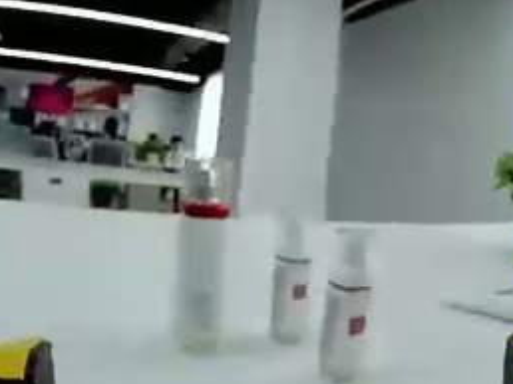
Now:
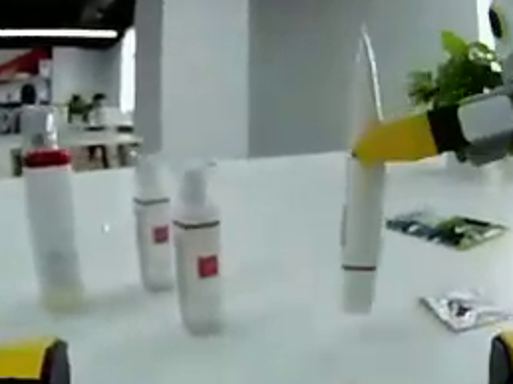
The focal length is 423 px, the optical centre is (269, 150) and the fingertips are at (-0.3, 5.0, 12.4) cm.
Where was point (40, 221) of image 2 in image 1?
[192, 266]
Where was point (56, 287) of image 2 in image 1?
[195, 327]
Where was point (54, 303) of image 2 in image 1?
[189, 342]
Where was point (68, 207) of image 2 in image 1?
[221, 257]
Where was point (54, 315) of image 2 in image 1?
[187, 353]
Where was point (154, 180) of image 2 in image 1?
[299, 240]
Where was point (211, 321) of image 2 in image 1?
[351, 372]
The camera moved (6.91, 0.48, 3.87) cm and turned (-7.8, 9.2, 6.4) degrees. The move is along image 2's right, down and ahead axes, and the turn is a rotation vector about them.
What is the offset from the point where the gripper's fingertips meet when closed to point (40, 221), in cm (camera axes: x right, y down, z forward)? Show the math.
In image 1: (192, 266)
Lens distortion: too large to triangulate
Depth by eye ~ 28.5 cm
Right of the camera ~ -17.4 cm
Down from the camera ~ 5.4 cm
From the fingertips = (right, down, depth) - fingertips = (-17.4, 5.4, 28.5) - (-0.3, 5.0, 12.4) = (-17.1, 0.4, 16.1) cm
Would the fingertips close on that exact spot? no
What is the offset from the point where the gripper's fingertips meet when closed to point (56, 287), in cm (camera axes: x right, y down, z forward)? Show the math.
In image 1: (195, 327)
Lens distortion: too large to triangulate
Depth by eye ~ 29.2 cm
Right of the camera ~ -16.8 cm
Down from the camera ~ 10.8 cm
From the fingertips = (right, down, depth) - fingertips = (-16.8, 10.8, 29.2) - (-0.3, 5.0, 12.4) = (-16.5, 5.8, 16.8) cm
Would the fingertips close on that exact spot? no
